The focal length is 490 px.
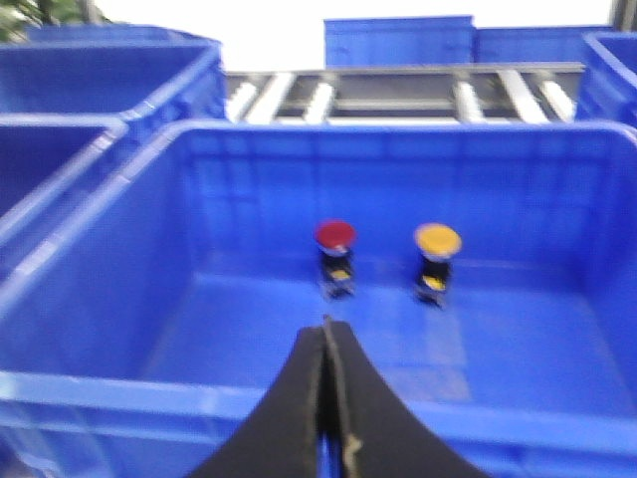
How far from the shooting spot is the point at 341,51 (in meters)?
1.44

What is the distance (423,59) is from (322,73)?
46.6 centimetres

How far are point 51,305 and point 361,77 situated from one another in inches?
35.52

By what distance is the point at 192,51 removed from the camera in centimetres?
77.7

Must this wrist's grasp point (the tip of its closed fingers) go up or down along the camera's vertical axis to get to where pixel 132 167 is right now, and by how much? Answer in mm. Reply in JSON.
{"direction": "up", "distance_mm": 83}

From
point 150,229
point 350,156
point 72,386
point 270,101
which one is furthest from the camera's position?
point 270,101

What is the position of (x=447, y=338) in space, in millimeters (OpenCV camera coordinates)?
(121, 101, 450)

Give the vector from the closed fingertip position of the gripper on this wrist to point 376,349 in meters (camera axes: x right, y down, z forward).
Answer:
(0.053, 0.078, 0.328)

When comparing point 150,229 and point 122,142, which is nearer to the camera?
point 150,229

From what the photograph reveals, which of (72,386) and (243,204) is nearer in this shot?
(72,386)

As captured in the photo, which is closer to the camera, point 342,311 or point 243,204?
point 342,311

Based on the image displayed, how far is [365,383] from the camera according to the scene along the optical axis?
85 mm

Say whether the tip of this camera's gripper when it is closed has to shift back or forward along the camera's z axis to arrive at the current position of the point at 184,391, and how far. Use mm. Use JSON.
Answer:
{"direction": "forward", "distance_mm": 102}

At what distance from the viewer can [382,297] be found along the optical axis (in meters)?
0.50

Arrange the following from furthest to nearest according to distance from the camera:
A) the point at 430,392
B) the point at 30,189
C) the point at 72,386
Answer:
the point at 30,189 → the point at 430,392 → the point at 72,386

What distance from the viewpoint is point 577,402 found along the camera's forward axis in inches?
15.35

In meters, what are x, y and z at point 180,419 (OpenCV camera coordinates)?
(-0.062, 0.088, 0.226)

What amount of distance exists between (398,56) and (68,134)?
1.12 m

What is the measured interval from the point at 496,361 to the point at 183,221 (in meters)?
0.32

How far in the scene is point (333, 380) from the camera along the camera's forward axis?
0.09 meters

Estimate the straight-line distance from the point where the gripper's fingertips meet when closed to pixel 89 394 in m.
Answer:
0.16

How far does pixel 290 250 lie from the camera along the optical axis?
0.55m

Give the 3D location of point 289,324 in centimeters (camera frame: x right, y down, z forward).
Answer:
(-2.6, 9.4, 47.7)

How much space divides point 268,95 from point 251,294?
1.937ft

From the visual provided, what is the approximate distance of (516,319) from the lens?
464 mm

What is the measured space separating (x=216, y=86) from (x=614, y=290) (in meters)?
0.57

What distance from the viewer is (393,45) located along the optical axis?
1418 millimetres
